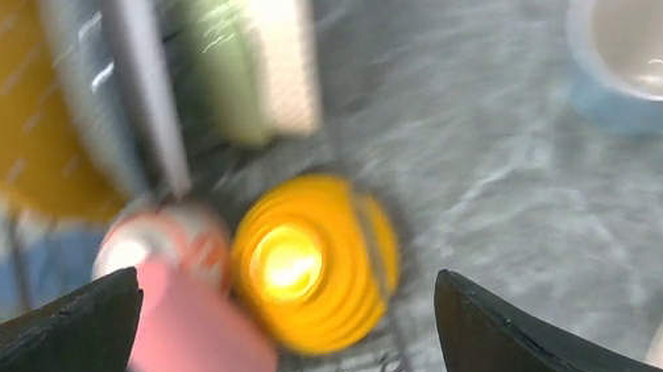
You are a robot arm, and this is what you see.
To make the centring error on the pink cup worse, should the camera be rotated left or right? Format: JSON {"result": "right"}
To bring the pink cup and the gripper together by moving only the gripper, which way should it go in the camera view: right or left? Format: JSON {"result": "left"}
